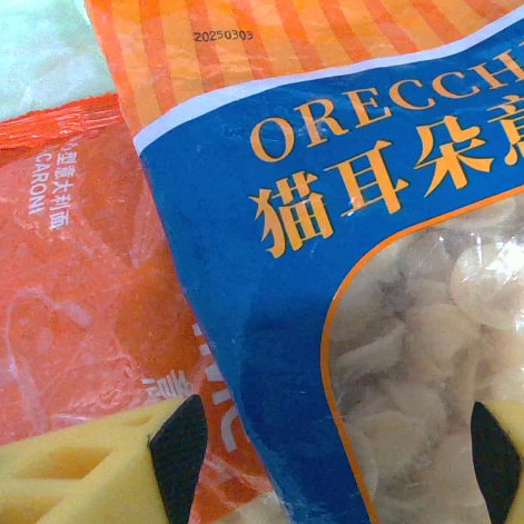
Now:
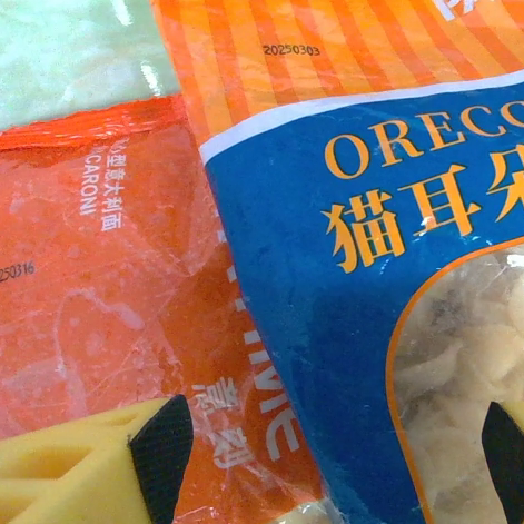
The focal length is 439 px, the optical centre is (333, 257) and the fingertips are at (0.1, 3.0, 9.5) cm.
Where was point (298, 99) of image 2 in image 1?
[226, 84]
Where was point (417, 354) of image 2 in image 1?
[354, 338]
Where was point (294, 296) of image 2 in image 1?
[227, 285]
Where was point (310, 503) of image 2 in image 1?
[270, 493]
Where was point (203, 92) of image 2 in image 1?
[133, 84]
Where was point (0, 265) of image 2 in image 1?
out of view
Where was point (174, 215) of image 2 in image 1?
[122, 209]
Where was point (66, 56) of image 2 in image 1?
[25, 57]
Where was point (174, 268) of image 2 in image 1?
[120, 262]
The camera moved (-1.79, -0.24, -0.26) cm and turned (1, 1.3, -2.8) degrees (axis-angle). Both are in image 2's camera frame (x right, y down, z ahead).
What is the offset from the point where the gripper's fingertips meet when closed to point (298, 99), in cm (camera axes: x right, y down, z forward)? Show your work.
Match in image 1: (226, 84)
Lens distortion: small
Without the rotation = (226, 84) rotated by (-1, -1.3, 2.8) degrees = (225, 87)
Shift in x = 225 - 298 = -73 px
Pixels from centre = 225 - 333 = -108 px
Depth = (focal length * move right - pixels from centre * move ahead) / shift = (439 * (-1.79) - (-108) * (-0.26)) / (-73) = (-785.81 - 28.08) / (-73) = -813.89 / (-73) = 11.1 cm
Right of the camera = (x - centre x) * depth / focal length = (298 - 333) * 11.1 / 439 = -0.9 cm
Down from the camera = (y - centre y) * depth / focal length = (99 - 257) * 11.1 / 439 = -4.0 cm
Offset = (right, down, depth) - fingertips = (-0.9, -4.0, 11.1) - (0.1, 3.0, 9.5) = (-1.0, -7.0, 1.6) cm
Between the fingers? no
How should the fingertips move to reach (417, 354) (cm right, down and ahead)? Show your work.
Match in image 1: (354, 338)
Lens distortion: small
Without the rotation = (354, 338) rotated by (-1, -1.3, 2.8) degrees = (340, 347)
Shift in x = 340 - 417 = -77 px
Pixels from centre = 340 - 333 = 7 px
Depth = (focal length * move right - pixels from centre * move ahead) / shift = (439 * (-1.79) - 7 * (-0.26)) / (-77) = (-785.81 - (-1.82)) / (-77) = -783.99 / (-77) = 10.2 cm
Right of the camera = (x - centre x) * depth / focal length = (417 - 333) * 10.2 / 439 = 2.0 cm
Down from the camera = (y - centre y) * depth / focal length = (354 - 257) * 10.2 / 439 = 2.3 cm
Offset = (right, down, depth) - fingertips = (2.0, 2.3, 10.2) - (0.1, 3.0, 9.5) = (1.9, -0.7, 0.7) cm
Between the fingers? maybe
